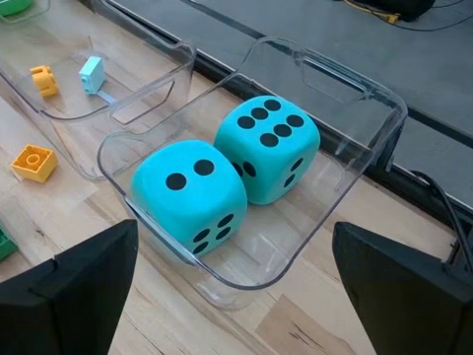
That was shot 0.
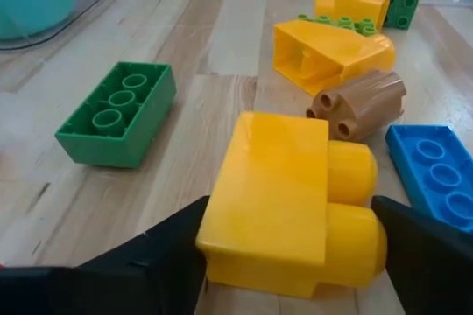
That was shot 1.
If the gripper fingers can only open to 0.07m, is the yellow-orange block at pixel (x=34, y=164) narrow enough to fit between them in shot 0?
Yes
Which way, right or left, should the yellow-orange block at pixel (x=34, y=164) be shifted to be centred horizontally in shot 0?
right
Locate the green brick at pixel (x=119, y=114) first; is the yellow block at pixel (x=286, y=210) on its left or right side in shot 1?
right
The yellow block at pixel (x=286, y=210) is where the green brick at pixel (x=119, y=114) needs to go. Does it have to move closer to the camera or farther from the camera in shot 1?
closer
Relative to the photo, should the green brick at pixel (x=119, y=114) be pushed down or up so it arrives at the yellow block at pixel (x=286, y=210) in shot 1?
down
